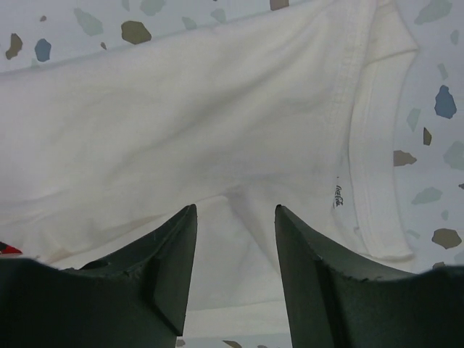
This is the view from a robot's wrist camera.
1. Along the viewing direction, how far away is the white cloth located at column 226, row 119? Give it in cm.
20.1 centimeters
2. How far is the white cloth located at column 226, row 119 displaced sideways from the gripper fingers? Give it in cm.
0.7 centimeters left
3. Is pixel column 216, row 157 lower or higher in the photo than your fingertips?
higher
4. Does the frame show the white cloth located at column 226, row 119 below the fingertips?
no
